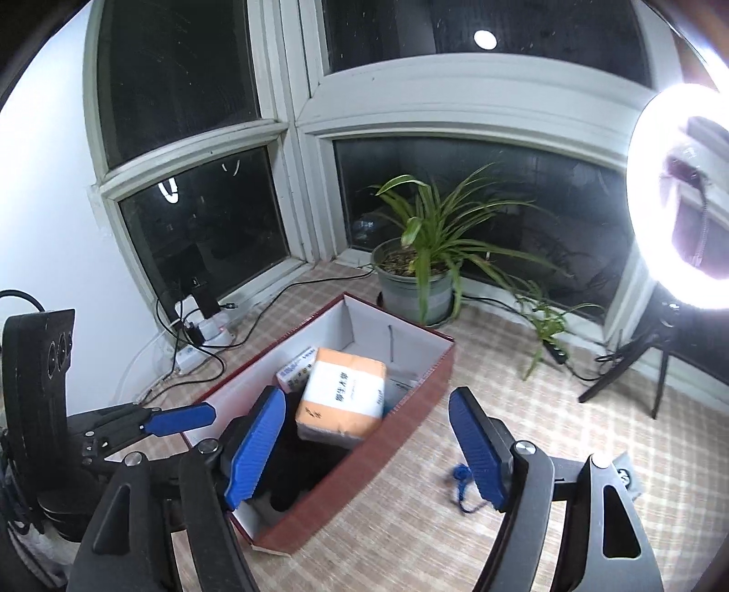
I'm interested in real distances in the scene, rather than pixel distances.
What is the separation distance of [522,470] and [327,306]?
0.365m

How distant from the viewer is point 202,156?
0.407 metres

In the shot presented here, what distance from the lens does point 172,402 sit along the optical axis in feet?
1.333

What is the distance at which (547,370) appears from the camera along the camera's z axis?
0.386m

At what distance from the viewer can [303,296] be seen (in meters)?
0.620

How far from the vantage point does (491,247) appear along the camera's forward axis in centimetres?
42.0

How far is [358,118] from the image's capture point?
0.429 meters

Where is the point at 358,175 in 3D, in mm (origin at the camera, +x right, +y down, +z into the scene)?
(-13, -322, 582)

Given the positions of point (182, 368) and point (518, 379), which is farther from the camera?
point (182, 368)

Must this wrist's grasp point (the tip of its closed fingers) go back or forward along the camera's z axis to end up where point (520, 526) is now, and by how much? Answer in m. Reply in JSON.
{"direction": "back", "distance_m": 0.085}

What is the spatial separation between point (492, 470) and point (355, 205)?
0.660 metres

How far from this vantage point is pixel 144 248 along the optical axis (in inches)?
15.91

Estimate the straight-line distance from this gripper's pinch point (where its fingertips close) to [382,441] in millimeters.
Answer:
164

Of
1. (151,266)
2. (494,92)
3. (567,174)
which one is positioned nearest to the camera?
(494,92)

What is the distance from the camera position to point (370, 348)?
18.31 inches

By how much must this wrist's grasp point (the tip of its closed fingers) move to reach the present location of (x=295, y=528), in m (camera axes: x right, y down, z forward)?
(-0.066, 0.161, 0.073)

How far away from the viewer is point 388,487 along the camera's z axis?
0.949 feet

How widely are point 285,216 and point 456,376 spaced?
53.9cm

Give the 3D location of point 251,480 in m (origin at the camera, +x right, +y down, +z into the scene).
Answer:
(-0.038, 0.054, 0.077)

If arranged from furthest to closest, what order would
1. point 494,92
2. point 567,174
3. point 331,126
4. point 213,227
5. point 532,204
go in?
point 213,227 → point 331,126 → point 532,204 → point 567,174 → point 494,92

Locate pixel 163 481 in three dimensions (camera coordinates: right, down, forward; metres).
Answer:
(-0.063, 0.052, 0.060)

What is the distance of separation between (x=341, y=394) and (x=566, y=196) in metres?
0.451

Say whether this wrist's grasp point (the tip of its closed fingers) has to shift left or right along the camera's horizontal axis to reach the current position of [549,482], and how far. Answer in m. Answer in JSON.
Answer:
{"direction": "right", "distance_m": 0.050}

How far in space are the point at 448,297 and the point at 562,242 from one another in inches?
9.28

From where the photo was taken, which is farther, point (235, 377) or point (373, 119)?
point (373, 119)

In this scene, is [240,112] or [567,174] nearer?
[567,174]

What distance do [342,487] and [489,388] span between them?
0.846 feet
